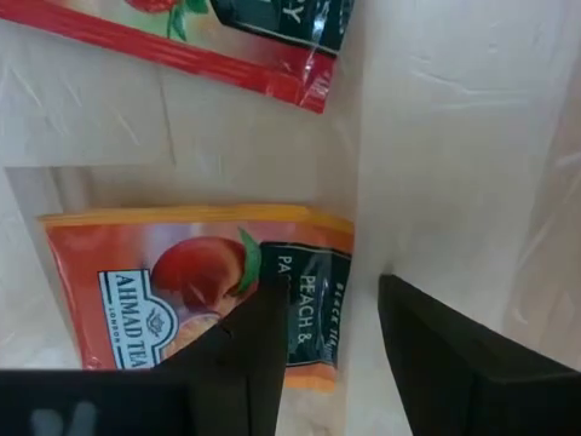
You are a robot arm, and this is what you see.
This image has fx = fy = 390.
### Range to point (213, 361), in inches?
2.4 inches

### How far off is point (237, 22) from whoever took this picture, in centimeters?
7.9 centimeters

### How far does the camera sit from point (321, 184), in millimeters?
98 millimeters

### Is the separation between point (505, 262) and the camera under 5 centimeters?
no

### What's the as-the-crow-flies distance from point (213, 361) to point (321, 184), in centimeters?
5.2 centimeters

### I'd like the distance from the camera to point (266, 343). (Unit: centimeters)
7.2 centimeters

